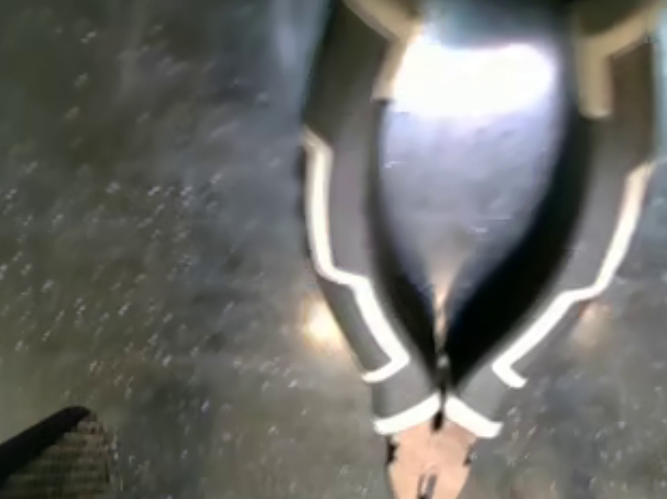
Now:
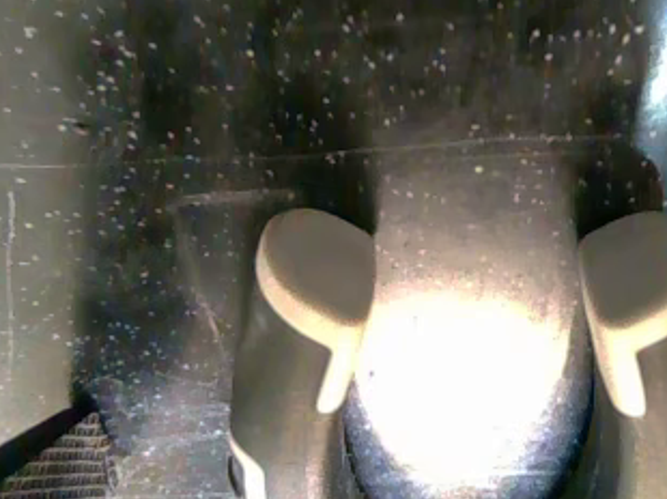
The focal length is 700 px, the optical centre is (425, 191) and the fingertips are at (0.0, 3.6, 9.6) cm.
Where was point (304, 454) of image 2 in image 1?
[360, 141]
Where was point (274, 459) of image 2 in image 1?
[338, 143]
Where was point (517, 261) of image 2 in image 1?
[521, 18]
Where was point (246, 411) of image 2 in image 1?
[320, 103]
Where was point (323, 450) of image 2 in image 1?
[369, 151]
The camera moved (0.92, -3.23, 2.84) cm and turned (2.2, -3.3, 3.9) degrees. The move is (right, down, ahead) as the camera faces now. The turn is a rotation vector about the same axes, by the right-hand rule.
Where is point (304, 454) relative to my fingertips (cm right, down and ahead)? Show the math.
Same point in image 1: (360, 141)
Lens distortion: small
Without the rotation = (360, 141) rotated by (-2.2, 3.3, -3.9) degrees = (398, 171)
Parallax in y = 171 - 454 = -283 px
Pixels from centre = 171 - 191 = -20 px
Depth = (focal length * move down - pixels from centre * move ahead) / parallax = (700 * (-3.23) - (-20) * 2.84) / (-283) = (-2261 - (-56.8)) / (-283) = -2204.2 / (-283) = 7.8 cm
Right of the camera = (x - centre x) * depth / focal length = (304 - 425) * 7.8 / 700 = -1.3 cm
Down from the camera = (y - centre y) * depth / focal length = (454 - 191) * 7.8 / 700 = 2.9 cm
From the fingertips = (right, down, depth) - fingertips = (-1.3, 2.9, 7.8) - (0.0, 3.6, 9.6) = (-1.3, -0.7, -1.8) cm
Would closing now pinch that exact spot? maybe
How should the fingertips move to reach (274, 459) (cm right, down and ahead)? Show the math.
Same point in image 1: (338, 143)
Lens distortion: small
Without the rotation = (338, 143) rotated by (-2.2, 3.3, -3.9) degrees = (377, 175)
Parallax in y = 175 - 459 = -284 px
Pixels from centre = 175 - 191 = -16 px
Depth = (focal length * move down - pixels from centre * move ahead) / parallax = (700 * (-3.23) - (-16) * 2.84) / (-284) = (-2261 - (-45.44)) / (-284) = -2215.56 / (-284) = 7.8 cm
Right of the camera = (x - centre x) * depth / focal length = (274 - 425) * 7.8 / 700 = -1.7 cm
Down from the camera = (y - centre y) * depth / focal length = (459 - 191) * 7.8 / 700 = 3.0 cm
From the fingertips = (right, down, depth) - fingertips = (-1.7, 3.0, 7.8) - (0.0, 3.6, 9.6) = (-1.7, -0.6, -1.8) cm
Would closing now pinch that exact spot? maybe
